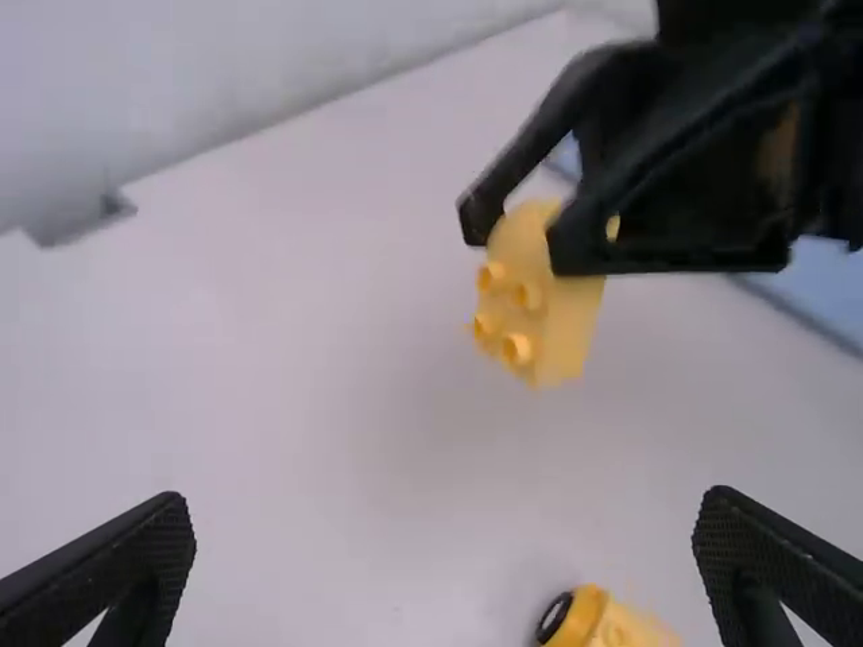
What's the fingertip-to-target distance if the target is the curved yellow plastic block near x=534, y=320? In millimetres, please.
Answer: ~67 mm
